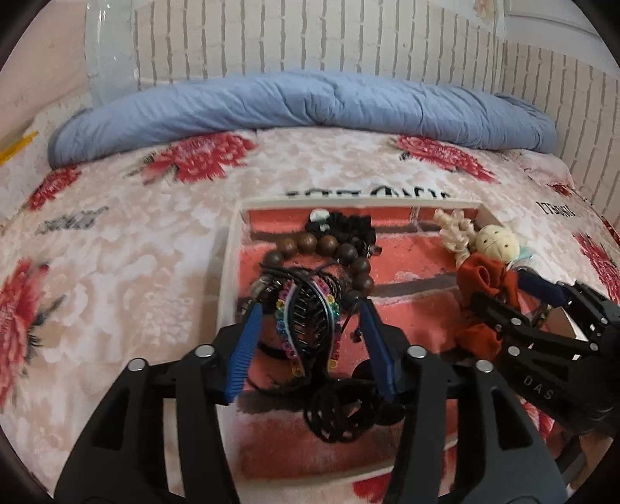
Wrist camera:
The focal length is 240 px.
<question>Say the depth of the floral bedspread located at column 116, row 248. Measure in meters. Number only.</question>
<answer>0.224</answer>
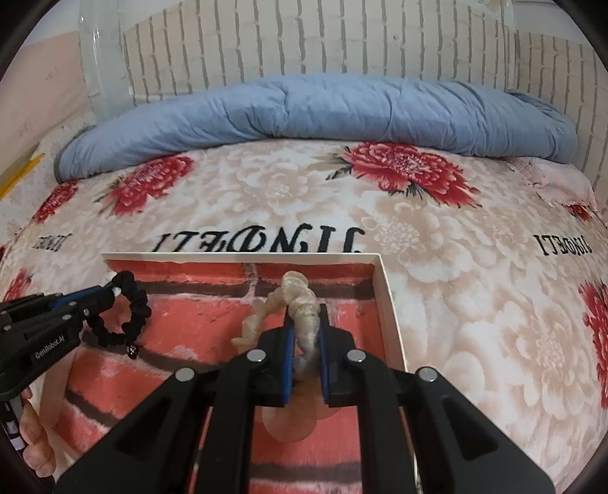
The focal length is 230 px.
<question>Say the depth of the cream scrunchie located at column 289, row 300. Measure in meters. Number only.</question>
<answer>0.123</answer>
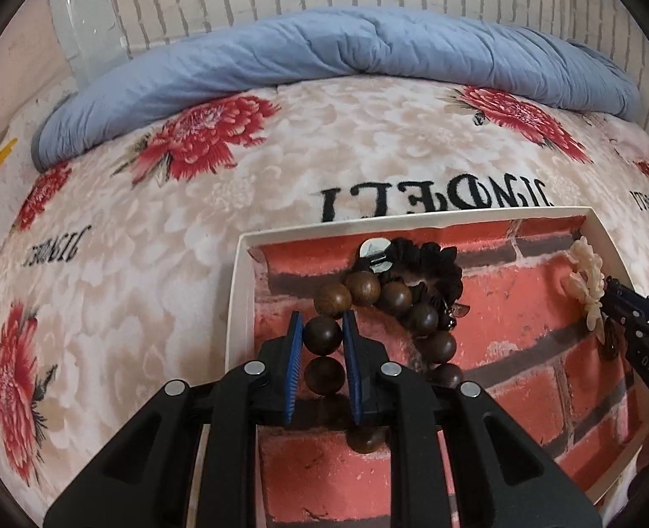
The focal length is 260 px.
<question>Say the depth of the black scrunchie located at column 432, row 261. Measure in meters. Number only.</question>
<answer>0.154</answer>
